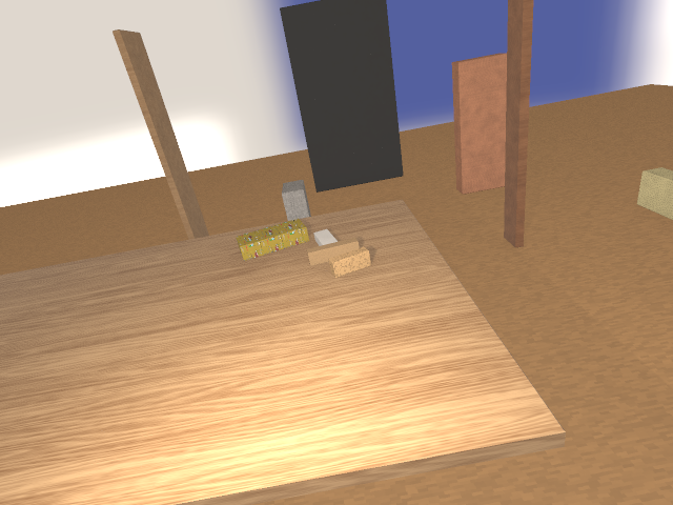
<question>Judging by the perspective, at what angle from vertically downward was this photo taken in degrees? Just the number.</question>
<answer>64</answer>
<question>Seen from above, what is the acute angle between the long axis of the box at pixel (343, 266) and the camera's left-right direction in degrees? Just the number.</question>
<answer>22</answer>
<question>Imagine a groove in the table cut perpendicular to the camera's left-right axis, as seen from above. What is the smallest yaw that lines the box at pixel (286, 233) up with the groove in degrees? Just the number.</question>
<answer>74</answer>
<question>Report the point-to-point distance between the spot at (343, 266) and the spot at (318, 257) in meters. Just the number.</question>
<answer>0.091</answer>
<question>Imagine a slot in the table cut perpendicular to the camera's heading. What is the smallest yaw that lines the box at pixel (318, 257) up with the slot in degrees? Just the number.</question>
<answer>11</answer>
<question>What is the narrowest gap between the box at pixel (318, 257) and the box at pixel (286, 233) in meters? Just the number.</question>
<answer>0.114</answer>
